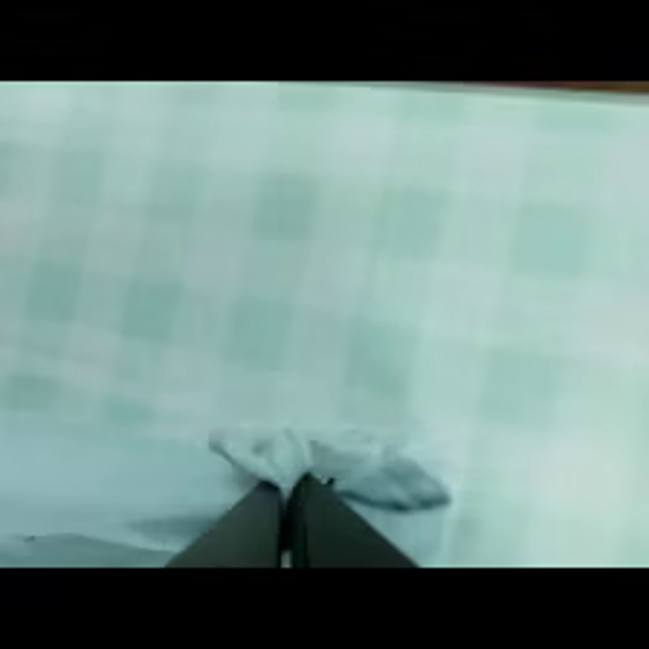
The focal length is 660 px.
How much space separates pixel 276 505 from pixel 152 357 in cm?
27.7

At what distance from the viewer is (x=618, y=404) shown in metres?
0.34

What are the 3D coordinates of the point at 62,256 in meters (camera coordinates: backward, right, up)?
(-0.455, -0.150, 0.071)

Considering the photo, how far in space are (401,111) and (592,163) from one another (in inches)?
4.31

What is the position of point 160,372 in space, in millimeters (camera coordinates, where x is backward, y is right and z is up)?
(-425, -77, -7)

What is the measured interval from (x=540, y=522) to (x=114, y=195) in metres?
0.33

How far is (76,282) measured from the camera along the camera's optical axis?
44.9 centimetres

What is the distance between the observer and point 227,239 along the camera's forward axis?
0.42 metres

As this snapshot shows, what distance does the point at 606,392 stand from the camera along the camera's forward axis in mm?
343

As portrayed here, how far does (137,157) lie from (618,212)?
29.4 cm

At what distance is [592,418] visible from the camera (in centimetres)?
34.4

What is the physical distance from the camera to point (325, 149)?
40.2 cm

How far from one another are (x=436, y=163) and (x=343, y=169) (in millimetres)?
54

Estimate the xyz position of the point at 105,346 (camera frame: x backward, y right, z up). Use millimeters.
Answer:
(-439, -116, 10)

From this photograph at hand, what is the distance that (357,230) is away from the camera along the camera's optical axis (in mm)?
392

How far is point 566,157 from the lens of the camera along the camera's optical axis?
359 mm

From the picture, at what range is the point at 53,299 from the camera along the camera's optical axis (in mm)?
452

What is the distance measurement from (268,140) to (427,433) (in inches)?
8.03
